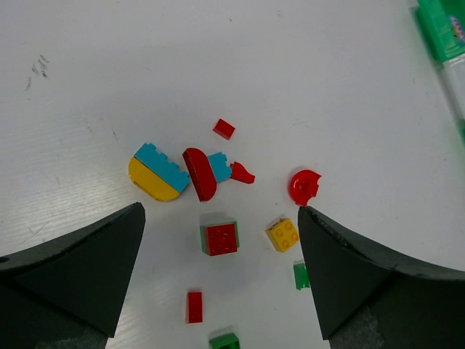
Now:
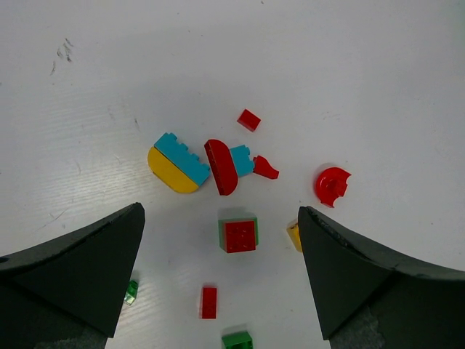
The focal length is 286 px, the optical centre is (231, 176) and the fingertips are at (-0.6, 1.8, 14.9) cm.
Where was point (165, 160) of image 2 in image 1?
[146, 169]
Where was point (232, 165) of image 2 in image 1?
[210, 172]
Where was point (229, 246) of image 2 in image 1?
[211, 249]
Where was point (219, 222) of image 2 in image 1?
[201, 228]
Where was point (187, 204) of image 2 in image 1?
[168, 212]
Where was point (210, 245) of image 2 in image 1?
[193, 250]
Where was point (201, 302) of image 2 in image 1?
[187, 307]
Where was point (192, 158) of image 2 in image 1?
[172, 167]
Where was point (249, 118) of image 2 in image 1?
[224, 127]
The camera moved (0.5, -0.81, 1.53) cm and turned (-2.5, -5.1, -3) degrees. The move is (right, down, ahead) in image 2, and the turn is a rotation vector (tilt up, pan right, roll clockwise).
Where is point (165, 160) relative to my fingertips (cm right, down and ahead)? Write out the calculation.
Same point in image 1: (146, 169)
Lens distortion: small
Corrected for the turn = (146, 169) rotated by (2.5, 5.1, 3) degrees = (174, 153)
Shift in x = 174 - 165 = 9 px, too small to triangulate
Depth: about 29.3 cm
Right of the camera = (x - centre x) * depth / focal length = (165 - 231) * 29.3 / 286 = -6.8 cm
Down from the camera = (y - centre y) * depth / focal length = (160 - 176) * 29.3 / 286 = -1.6 cm
Offset = (right, down, depth) - fingertips = (-6.8, -1.6, 29.3) - (-0.6, 1.8, 14.9) = (-6.2, -3.4, 14.4) cm
Between the fingers? no
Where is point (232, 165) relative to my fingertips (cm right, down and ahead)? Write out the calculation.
Same point in image 1: (210, 172)
Lens distortion: small
Corrected for the turn = (210, 172) rotated by (2.5, 5.1, 3) degrees = (236, 159)
Shift in y = 159 - 165 = -6 px, too small to triangulate
Depth: about 31.1 cm
Right of the camera = (x - centre x) * depth / focal length = (232 - 231) * 31.1 / 286 = 0.1 cm
Down from the camera = (y - centre y) * depth / focal length = (165 - 176) * 31.1 / 286 = -1.2 cm
Offset = (right, down, depth) - fingertips = (0.1, -1.2, 31.1) - (-0.6, 1.8, 14.9) = (0.7, -3.0, 16.2) cm
Between the fingers? no
